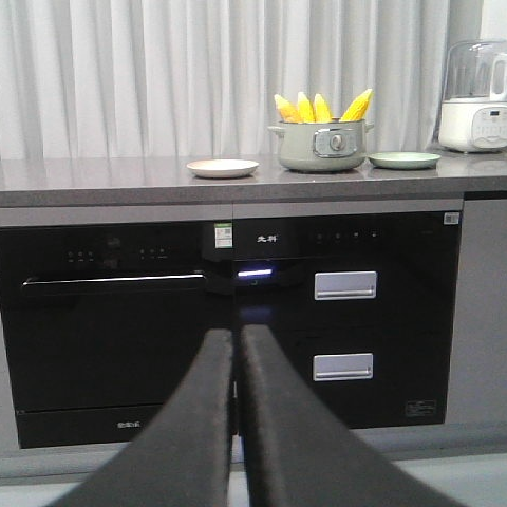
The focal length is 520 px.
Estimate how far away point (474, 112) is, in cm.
169.1
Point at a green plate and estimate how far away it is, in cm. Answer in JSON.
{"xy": [404, 161], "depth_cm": 141.2}
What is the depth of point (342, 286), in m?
1.37
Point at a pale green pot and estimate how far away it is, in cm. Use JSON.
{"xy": [321, 148], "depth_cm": 135.1}
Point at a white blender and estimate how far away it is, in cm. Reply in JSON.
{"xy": [477, 98], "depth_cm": 172.2}
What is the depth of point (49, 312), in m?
1.31
